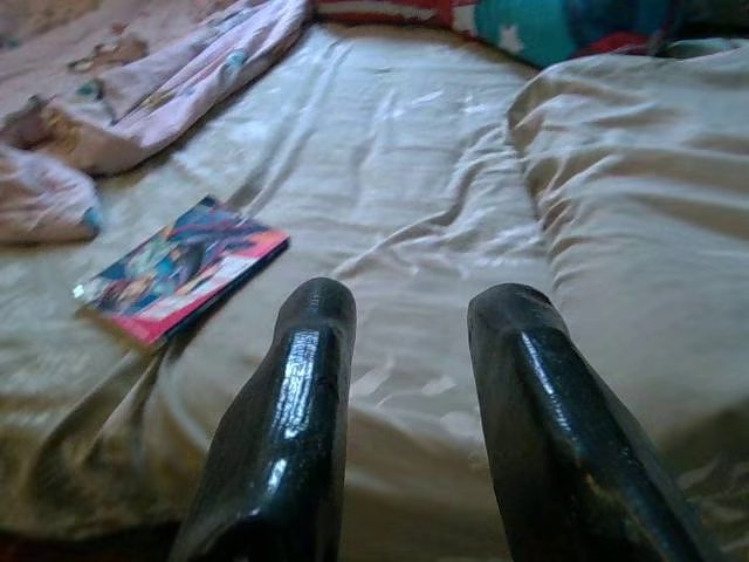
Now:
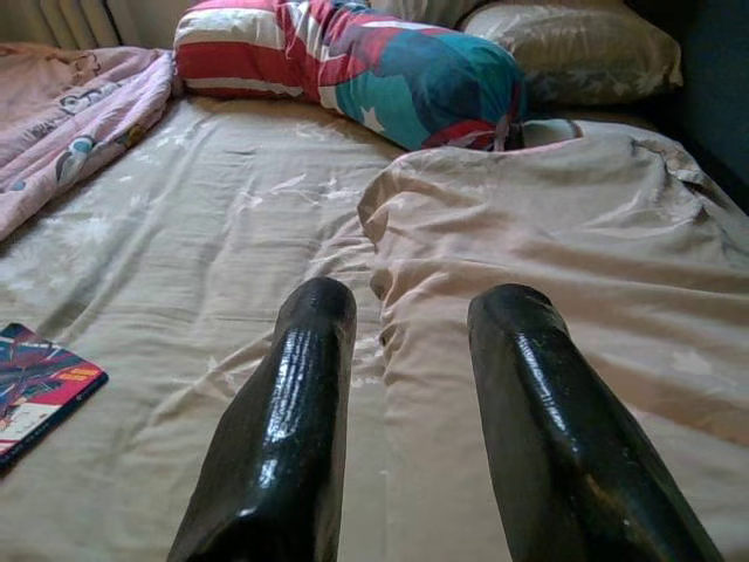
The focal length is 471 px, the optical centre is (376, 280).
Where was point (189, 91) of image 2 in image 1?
[318, 17]
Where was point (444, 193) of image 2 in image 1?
[606, 94]
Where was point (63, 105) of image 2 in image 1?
[213, 26]
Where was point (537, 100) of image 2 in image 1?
[686, 20]
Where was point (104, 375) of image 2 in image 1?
[288, 240]
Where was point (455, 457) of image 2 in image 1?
[648, 292]
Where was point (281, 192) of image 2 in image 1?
[421, 105]
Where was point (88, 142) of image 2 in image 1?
[243, 55]
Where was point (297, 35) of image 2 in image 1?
out of view
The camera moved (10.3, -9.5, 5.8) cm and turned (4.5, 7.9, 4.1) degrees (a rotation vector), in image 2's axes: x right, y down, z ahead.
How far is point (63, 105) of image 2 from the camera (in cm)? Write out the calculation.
Match in image 1: (213, 26)
Lens distortion: small
Without the rotation = (213, 26) rotated by (-4.5, -7.9, -4.1) degrees = (127, 73)
Parallax in x = 127 − 63 = 64 px
Pixels from centre = 127 − 376 = -249 px
Depth = (focal length × move right − pixels from centre × move ahead) / parallax = (471 × 10.3 − (-249) × 5.8) / 64 = (4851.3 − (-1444.2)) / 64 = 6295.5 / 64 = 98.4 cm
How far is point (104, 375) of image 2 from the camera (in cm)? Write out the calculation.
Match in image 1: (288, 240)
Lens distortion: small
Without the rotation = (288, 240) rotated by (-4.5, -7.9, -4.1) degrees = (218, 285)
Parallax in x = 218 − 104 = 114 px
Pixels from centre = 218 − 376 = -158 px
Depth = (focal length × move right − pixels from centre × move ahead) / parallax = (471 × 10.3 − (-158) × 5.8) / 114 = (4851.3 − (-916.4)) / 114 = 5767.7 / 114 = 50.6 cm
